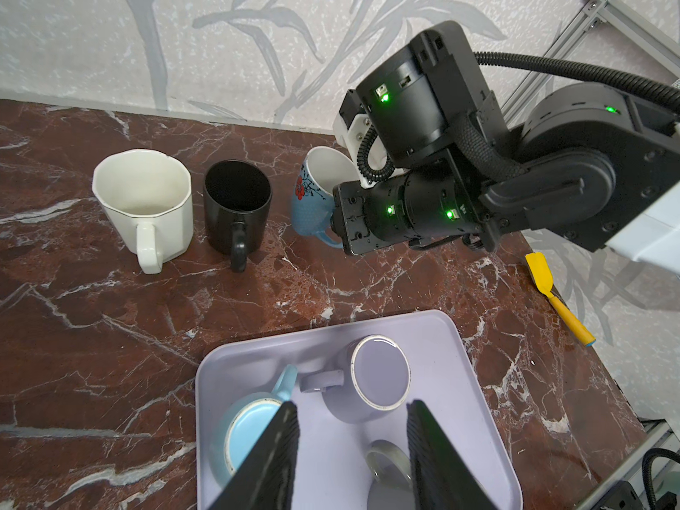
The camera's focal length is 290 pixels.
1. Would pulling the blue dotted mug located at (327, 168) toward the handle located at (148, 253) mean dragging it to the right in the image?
No.
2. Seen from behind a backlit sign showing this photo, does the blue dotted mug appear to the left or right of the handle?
Left.
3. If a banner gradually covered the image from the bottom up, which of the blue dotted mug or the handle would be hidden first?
The handle.
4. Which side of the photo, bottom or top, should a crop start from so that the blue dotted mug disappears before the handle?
Top.
